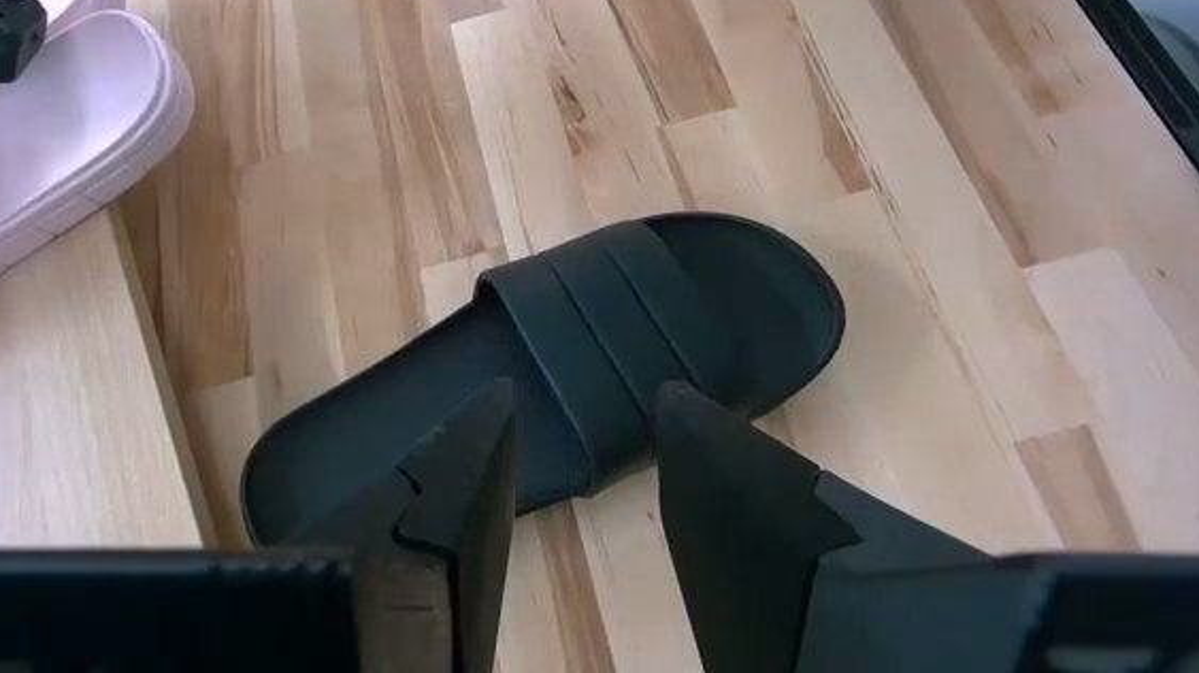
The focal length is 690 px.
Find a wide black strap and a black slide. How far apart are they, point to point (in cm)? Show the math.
Wide black strap: pixel (620, 331), depth ≈ 25.6 cm
Black slide: pixel (682, 297), depth ≈ 26.5 cm
Difference in the image plane ≈ 2.8 cm
Depth difference = 26.5 − 25.6 = 0.9 cm
Distance = √(difference in the image plane² + depth difference²) = √(2.8² + 0.9²) = 2.9 cm
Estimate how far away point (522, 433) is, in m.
0.279
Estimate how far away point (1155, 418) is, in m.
0.282
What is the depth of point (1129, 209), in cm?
31.2
